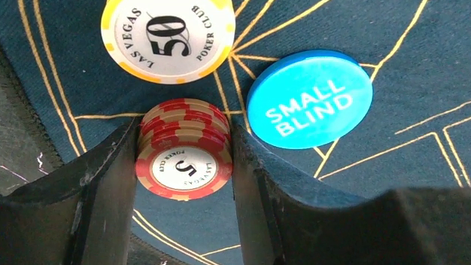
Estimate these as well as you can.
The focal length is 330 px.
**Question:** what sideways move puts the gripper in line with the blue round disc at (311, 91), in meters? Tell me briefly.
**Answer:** Around 0.050 metres right.

